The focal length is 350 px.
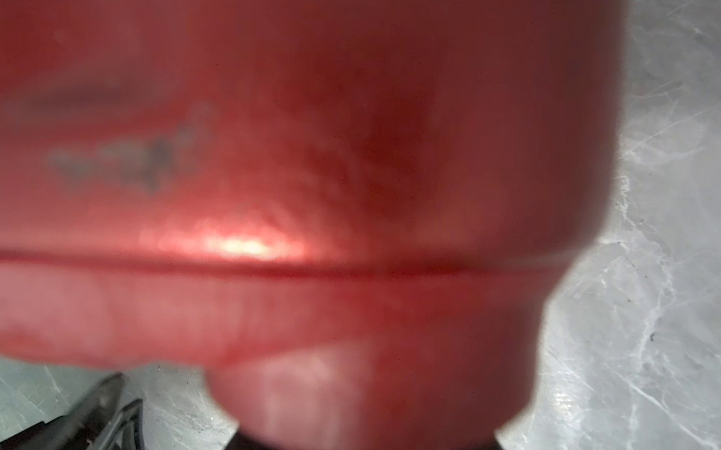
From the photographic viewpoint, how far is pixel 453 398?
0.244 ft

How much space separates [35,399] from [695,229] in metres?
0.66

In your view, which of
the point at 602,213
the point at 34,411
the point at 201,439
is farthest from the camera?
the point at 34,411

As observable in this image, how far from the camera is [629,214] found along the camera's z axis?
0.744 ft

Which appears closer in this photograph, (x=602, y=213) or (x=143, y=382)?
(x=602, y=213)

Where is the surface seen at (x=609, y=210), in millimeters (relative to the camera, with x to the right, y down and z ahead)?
(164, -9, 230)

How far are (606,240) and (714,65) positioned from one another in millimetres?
115

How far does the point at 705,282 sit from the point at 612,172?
91 millimetres

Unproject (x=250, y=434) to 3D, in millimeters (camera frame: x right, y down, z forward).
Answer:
(-23, 41, 73)

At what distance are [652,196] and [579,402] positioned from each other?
0.453 feet

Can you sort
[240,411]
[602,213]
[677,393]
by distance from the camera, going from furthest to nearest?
[677,393] → [602,213] → [240,411]

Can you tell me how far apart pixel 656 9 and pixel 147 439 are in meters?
0.55

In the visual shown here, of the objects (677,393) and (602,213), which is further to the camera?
(677,393)

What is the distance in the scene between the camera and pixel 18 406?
430 millimetres

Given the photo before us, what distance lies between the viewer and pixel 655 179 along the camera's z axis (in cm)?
22.2

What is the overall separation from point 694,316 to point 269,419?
0.27 meters

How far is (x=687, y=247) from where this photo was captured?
21.9 cm

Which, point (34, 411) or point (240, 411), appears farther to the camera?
point (34, 411)

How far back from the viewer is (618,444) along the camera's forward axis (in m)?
0.24

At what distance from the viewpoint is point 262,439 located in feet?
0.23

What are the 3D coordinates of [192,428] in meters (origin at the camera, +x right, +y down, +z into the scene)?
(-0.168, 0.190, 0.345)

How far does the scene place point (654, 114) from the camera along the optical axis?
0.22 metres

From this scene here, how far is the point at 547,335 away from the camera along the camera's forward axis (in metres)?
0.24
